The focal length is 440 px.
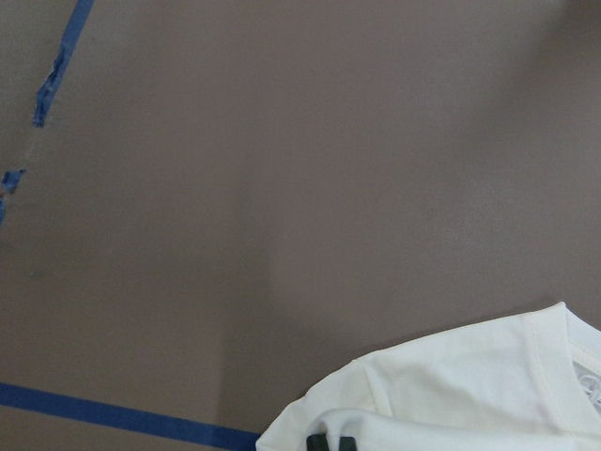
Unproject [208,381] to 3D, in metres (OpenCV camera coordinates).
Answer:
(-0.049, 0.080, 0.229)

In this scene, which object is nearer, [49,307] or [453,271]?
[49,307]

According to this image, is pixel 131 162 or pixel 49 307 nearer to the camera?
pixel 49 307

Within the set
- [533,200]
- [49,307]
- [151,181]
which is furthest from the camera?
[533,200]

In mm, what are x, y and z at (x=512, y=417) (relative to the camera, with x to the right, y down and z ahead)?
(117, 105, 241)

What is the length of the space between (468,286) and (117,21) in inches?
10.89

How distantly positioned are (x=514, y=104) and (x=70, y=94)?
11.40 inches

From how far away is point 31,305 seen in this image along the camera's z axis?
8.98 inches

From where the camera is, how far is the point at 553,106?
306 millimetres

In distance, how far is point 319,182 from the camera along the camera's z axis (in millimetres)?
268

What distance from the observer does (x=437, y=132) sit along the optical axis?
288mm

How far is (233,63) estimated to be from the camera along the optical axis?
28.3 centimetres

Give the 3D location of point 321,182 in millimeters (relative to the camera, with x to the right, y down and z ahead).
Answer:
(13, -28, 268)

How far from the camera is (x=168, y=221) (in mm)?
250

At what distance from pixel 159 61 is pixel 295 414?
0.226 metres

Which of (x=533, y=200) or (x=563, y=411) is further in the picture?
(x=533, y=200)

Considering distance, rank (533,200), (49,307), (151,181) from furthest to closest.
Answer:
(533,200) > (151,181) > (49,307)

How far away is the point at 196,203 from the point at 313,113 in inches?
3.72

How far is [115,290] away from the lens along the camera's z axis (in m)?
0.235

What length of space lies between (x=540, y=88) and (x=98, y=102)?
297 mm

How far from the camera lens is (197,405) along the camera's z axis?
0.738 feet

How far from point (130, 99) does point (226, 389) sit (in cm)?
18.1

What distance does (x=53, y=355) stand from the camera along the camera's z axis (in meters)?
0.223
